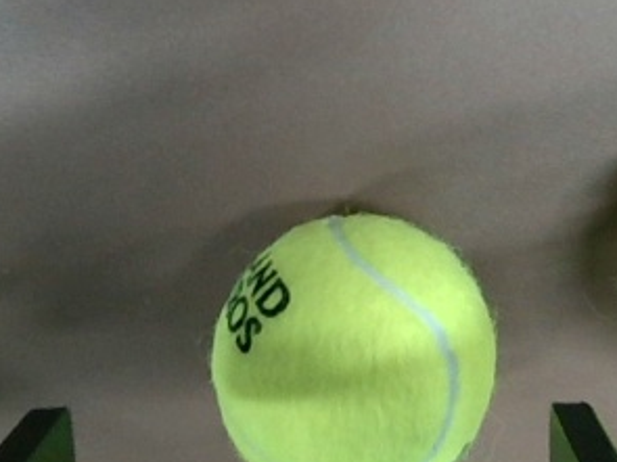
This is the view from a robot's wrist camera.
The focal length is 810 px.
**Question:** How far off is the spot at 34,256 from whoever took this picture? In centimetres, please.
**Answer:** 22.9 centimeters.

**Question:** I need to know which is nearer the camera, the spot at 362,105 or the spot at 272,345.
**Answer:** The spot at 272,345.

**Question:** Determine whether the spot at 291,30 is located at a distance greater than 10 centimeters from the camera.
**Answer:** Yes.

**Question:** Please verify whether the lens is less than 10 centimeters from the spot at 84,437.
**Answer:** No.

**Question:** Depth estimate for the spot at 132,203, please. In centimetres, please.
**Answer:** 22.1 centimeters.

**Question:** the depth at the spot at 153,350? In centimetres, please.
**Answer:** 23.8 centimeters.

